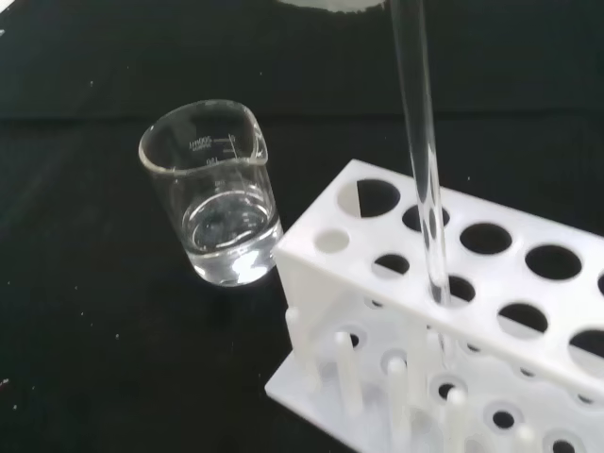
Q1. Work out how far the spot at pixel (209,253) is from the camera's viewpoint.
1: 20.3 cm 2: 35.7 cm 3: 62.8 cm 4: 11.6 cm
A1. 2

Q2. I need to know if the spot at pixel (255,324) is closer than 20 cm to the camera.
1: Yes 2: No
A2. 2

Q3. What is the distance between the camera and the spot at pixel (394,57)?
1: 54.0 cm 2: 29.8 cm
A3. 1

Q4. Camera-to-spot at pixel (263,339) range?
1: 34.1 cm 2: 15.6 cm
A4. 1

